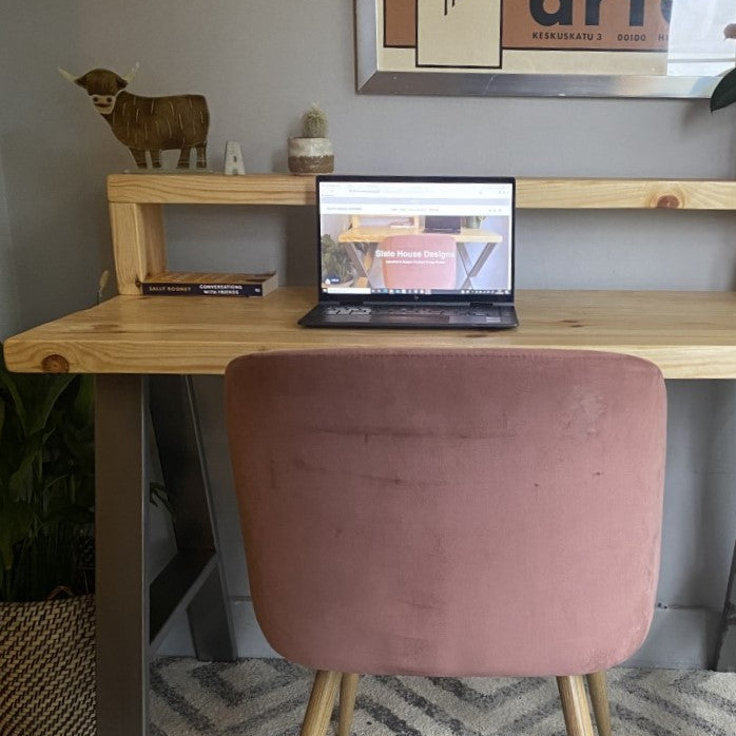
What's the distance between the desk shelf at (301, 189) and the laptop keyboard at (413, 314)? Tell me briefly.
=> approx 0.32m
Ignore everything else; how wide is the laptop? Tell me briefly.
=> Close to 0.33m.
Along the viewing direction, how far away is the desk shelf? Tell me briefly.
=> Close to 2.44m.
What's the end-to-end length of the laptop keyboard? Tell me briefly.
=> Roughly 0.29m at its longest.
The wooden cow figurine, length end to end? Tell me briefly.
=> It comes to about 0.29m.
